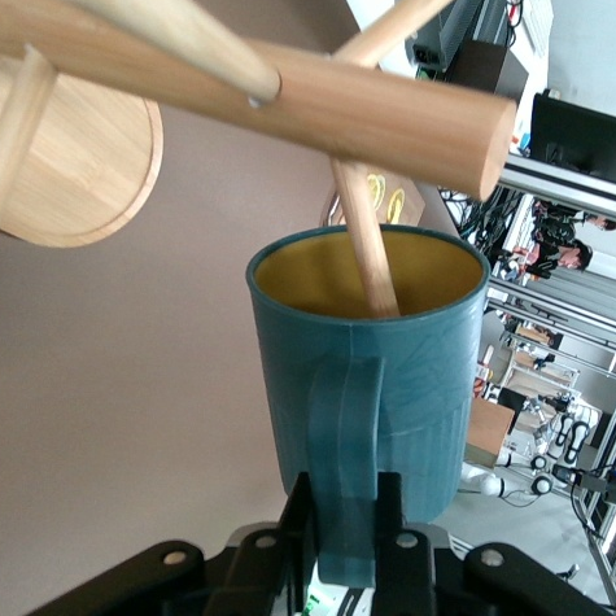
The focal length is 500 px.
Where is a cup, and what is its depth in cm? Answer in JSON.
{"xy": [370, 394], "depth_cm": 12.4}
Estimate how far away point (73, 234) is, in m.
0.339
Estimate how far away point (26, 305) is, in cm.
33.3
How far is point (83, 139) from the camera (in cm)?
32.3
